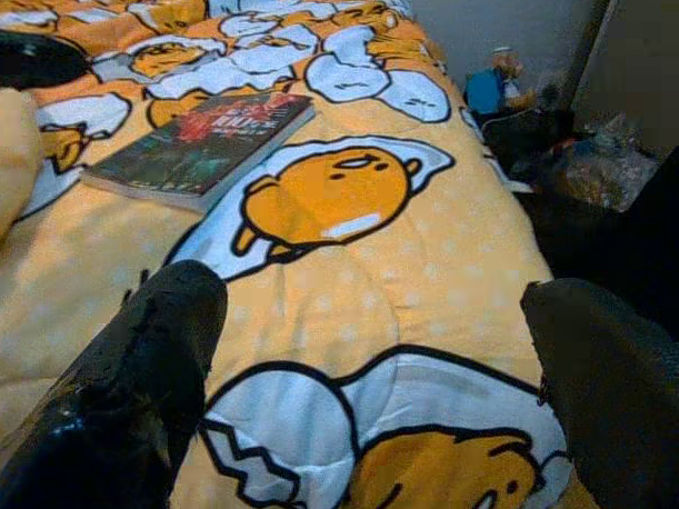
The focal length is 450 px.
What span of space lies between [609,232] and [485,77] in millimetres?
544

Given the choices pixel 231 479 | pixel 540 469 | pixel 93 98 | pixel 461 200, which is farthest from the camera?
pixel 93 98

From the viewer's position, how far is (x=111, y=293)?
1.024 ft

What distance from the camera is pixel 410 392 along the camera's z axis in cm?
28.7

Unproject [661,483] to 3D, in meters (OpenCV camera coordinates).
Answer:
(0.044, 0.031, 0.063)

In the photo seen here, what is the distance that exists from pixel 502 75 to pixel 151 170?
3.515 feet

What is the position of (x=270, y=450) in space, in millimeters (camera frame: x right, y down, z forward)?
(-42, 119, 276)

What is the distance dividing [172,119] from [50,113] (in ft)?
0.475

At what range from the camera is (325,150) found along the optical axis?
0.415 meters

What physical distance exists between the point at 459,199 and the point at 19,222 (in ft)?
1.181

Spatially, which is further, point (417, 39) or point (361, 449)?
point (417, 39)

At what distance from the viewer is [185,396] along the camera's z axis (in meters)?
0.074

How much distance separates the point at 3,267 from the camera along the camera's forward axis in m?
0.327

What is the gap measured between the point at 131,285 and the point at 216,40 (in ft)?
1.747

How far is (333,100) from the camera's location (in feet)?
1.633

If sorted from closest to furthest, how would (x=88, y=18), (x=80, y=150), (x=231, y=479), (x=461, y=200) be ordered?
1. (x=231, y=479)
2. (x=461, y=200)
3. (x=80, y=150)
4. (x=88, y=18)

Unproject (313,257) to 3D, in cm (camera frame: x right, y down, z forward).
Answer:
(-1.8, 0.2, 32.5)

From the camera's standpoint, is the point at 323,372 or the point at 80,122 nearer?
the point at 323,372

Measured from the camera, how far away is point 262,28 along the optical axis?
0.740 m

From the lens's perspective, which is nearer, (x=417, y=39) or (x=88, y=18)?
(x=417, y=39)

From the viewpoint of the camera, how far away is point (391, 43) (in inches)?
26.46

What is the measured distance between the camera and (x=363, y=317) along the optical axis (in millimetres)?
299
